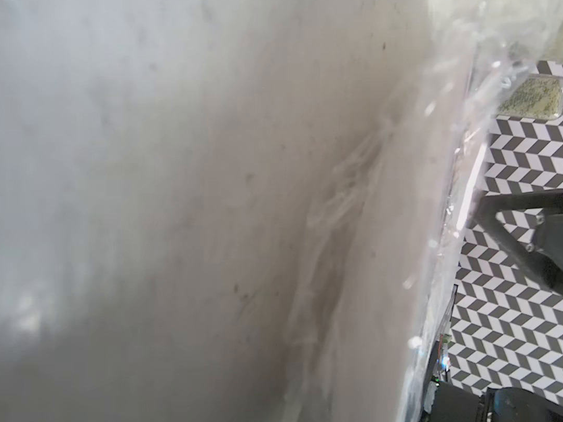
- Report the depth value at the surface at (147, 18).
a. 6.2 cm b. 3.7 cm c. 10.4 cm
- b.
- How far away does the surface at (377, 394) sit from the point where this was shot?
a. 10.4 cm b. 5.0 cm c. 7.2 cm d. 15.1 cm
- c.
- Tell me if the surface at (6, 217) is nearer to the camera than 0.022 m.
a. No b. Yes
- a.
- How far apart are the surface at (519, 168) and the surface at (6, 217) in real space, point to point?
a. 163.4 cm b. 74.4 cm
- b.
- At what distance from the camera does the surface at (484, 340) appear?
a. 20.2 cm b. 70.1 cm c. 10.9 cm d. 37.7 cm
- b.
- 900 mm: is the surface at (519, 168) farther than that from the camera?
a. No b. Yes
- a.
